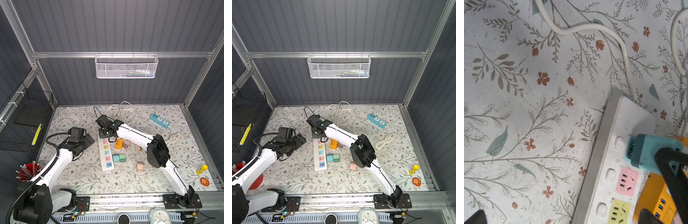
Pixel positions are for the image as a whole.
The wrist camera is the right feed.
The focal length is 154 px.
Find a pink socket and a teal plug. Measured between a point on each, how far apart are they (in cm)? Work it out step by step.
Pink socket: at (627, 181), depth: about 21.2 cm
Teal plug: at (651, 152), depth: about 18.5 cm
Gap across the image: about 4.5 cm
Depth gap = 21.2 - 18.5 = 2.7 cm
Distance = sqrt(gap across the image^2 + depth gap^2) = sqrt(4.5^2 + 2.7^2) = 5.2 cm
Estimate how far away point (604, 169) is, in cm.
19.7
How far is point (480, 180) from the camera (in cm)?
16.7
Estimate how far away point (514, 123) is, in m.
0.181
